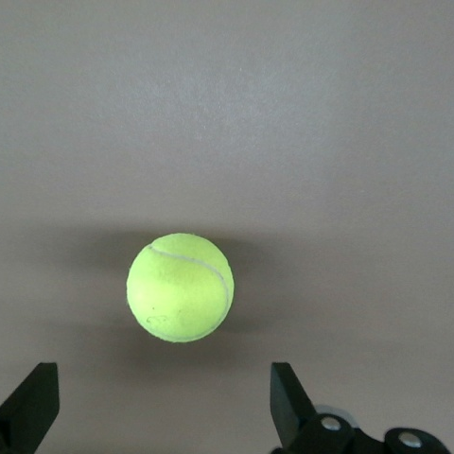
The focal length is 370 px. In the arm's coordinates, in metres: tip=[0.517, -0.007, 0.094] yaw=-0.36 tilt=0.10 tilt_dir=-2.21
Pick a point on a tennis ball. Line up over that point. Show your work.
Tennis ball: at (180, 283)
Where the gripper would land: (172, 322)
Gap right in the picture ≈ 0.005 m
Gap up in the picture ≈ 0.024 m
Picture right, in the arm's axes = (cos(yaw), sin(yaw)) = (cos(-0.36), sin(-0.36)) = (0.936, -0.352)
Picture up, in the arm's axes = (-sin(yaw), cos(yaw)) = (0.352, 0.936)
Move = gap right * picture right + gap up * picture up = 0.005 * (0.936, -0.352) + 0.024 * (0.352, 0.936) = (0.013, 0.021) m
Target = tip + move = (0.517, -0.007) + (0.013, 0.021) = (0.530, 0.014) m
Length of the move = sqrt(0.013^2 + 0.021^2) = 0.025 m
Lined up to begin with (within 0.02 m)? 0.025 >= 0.02, so no
